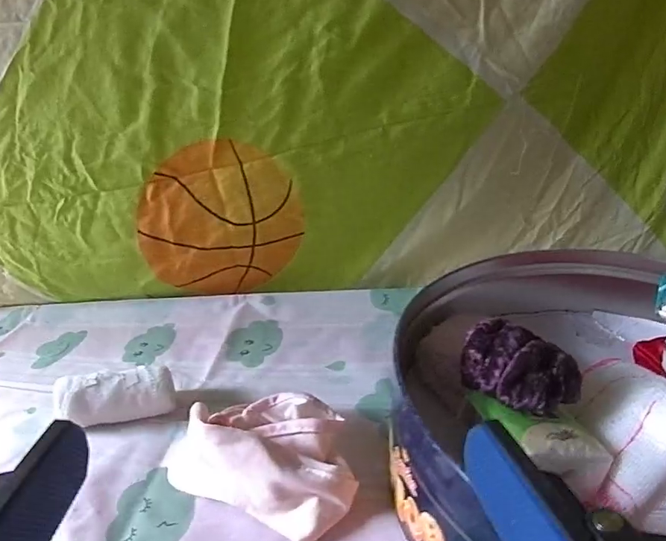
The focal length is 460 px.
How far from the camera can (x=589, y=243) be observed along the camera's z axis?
0.391 m

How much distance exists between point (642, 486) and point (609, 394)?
6.3 centimetres

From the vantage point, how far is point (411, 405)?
0.163 meters

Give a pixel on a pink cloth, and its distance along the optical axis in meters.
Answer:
(266, 467), 0.188 meters

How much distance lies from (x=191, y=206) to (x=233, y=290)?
0.307 ft

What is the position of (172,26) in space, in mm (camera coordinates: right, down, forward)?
(-116, -189, 298)

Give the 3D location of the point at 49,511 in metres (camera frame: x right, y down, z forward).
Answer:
(-0.060, 0.053, 0.075)

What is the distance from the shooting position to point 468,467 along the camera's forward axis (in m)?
0.108

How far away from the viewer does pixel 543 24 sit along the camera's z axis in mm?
295

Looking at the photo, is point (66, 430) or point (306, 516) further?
point (306, 516)

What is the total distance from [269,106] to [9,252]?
1.001 feet

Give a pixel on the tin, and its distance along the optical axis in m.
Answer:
[426, 538], 0.153 m

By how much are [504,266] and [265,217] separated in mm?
191

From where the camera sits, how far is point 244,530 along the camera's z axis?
0.606 feet

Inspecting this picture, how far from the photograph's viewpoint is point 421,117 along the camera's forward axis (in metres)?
0.334

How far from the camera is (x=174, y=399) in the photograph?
0.264 m

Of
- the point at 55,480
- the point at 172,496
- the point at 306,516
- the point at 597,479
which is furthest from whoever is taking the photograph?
the point at 172,496

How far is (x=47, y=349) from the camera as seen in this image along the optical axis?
356mm

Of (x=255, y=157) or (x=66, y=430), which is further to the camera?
(x=255, y=157)
